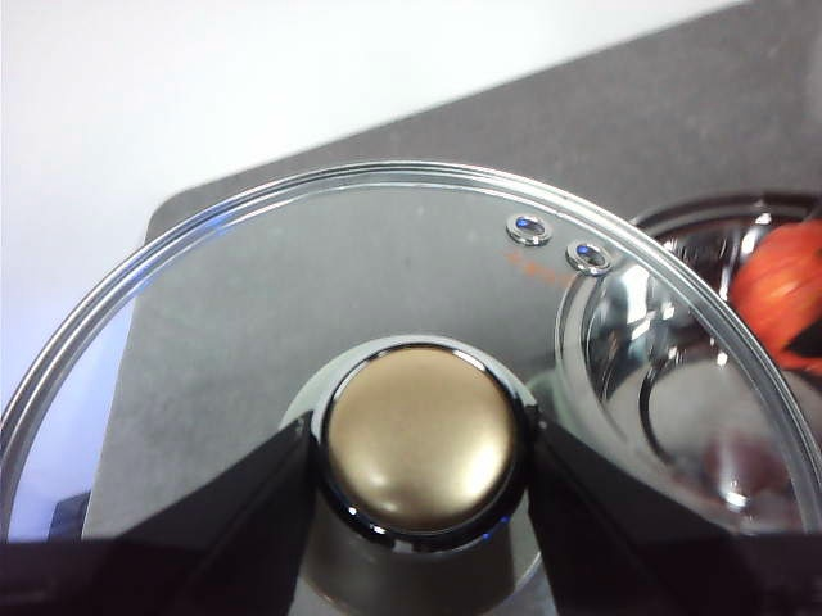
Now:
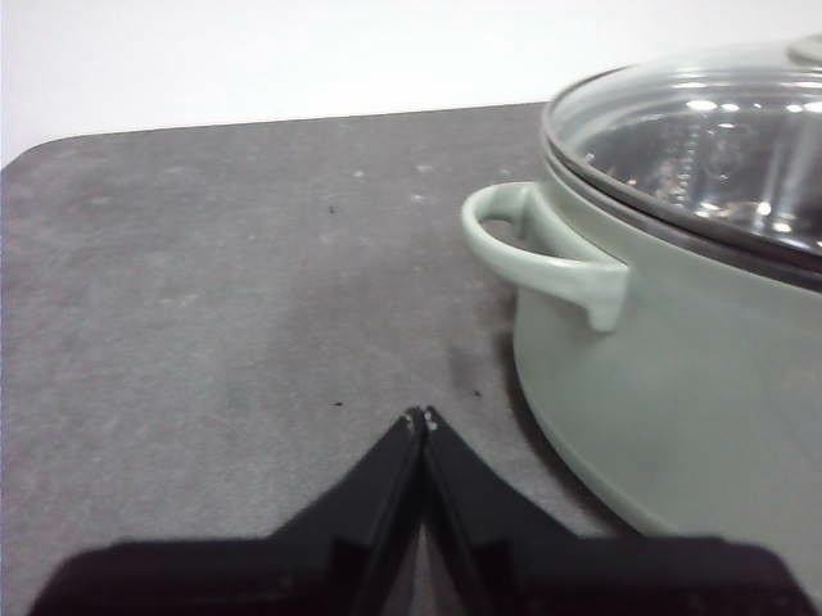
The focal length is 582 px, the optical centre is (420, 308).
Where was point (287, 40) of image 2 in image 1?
[332, 80]
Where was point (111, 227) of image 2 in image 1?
[253, 308]
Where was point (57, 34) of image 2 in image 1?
[148, 123]
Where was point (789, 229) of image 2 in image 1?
hidden
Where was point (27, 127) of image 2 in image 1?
[146, 197]
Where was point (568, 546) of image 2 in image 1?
on the gripper
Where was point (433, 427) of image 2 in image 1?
on the gripper
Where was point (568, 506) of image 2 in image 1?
hidden
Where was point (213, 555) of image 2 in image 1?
on the gripper
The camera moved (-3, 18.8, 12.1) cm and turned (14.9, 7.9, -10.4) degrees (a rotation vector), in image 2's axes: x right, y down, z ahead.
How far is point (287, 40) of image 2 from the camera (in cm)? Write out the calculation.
Match in image 1: (332, 80)
Lens distortion: small
Corrected for the turn = (332, 80) rotated by (-14.9, -7.9, 10.4) degrees = (285, 219)
Shift in y = 219 - 40 = 179 px
Pixels from centre = 219 - 308 = -89 px
Depth = (focal length * move down - pixels from centre * move ahead) / shift = (582 * 18.8 - (-89) * 12.1) / 179 = (10941.6 - (-1076.9)) / 179 = 12018.5 / 179 = 67.1 cm
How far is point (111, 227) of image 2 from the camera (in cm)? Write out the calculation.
Match in image 1: (253, 308)
Lens distortion: small
Corrected for the turn = (253, 308) rotated by (-14.9, -7.9, 10.4) degrees = (144, 425)
Shift in y = 425 - 227 = 198 px
Pixels from centre = 425 - 308 = 117 px
Depth = (focal length * move down - pixels from centre * move ahead) / shift = (582 * 18.8 - 117 * 12.1) / 198 = (10941.6 - 1415.7) / 198 = 9525.9 / 198 = 48.1 cm
